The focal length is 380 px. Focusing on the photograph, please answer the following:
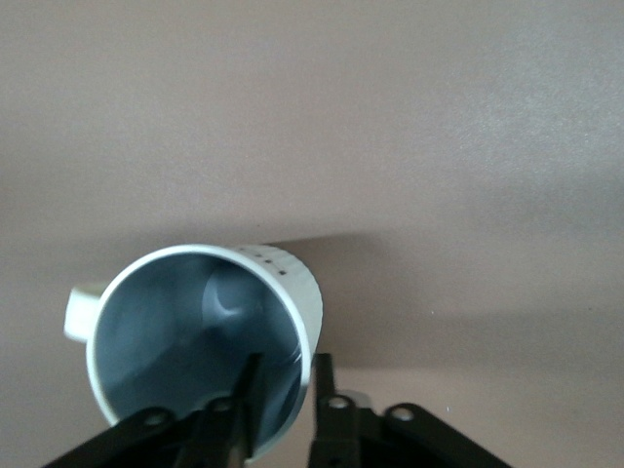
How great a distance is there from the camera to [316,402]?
123 mm

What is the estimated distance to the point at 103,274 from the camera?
0.248 metres

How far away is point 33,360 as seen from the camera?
0.871 feet

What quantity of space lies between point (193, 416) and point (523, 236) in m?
0.183

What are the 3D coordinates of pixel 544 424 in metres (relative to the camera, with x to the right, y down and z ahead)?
(0.131, 0.108, 0.213)

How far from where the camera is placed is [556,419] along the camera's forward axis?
0.695ft

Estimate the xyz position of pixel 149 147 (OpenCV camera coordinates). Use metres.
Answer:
(-0.102, -0.054, 0.232)

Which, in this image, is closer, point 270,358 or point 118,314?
point 118,314

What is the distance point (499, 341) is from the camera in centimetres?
21.2

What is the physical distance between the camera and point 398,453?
0.103m

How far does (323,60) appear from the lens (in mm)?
209

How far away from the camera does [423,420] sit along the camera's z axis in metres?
0.106

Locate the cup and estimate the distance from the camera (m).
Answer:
(196, 331), 0.202 m

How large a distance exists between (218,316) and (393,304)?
10.0cm

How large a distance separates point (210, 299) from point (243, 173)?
0.249 feet

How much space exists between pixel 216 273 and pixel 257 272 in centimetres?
7.5

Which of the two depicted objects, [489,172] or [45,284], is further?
[45,284]

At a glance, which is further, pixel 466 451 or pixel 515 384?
pixel 515 384
